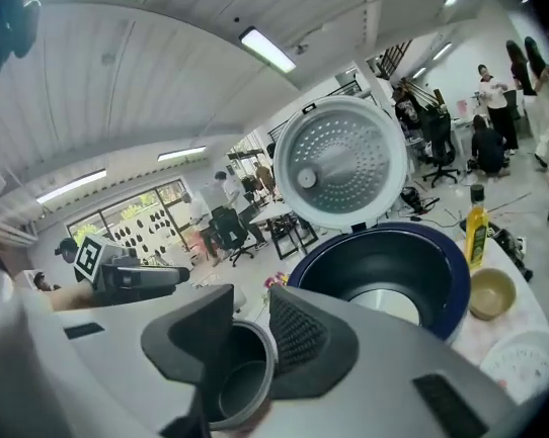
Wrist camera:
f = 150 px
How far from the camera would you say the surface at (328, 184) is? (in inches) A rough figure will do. 13 inches.
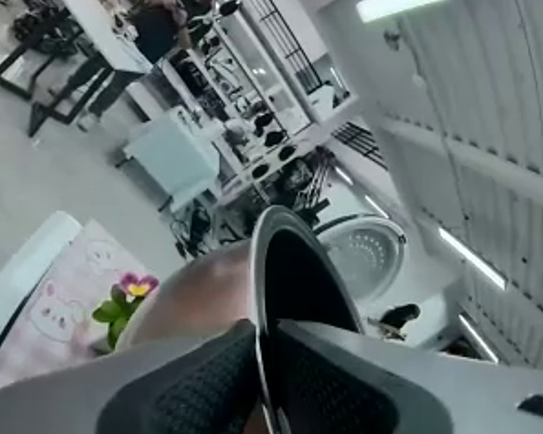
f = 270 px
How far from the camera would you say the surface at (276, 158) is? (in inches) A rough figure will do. 139 inches.
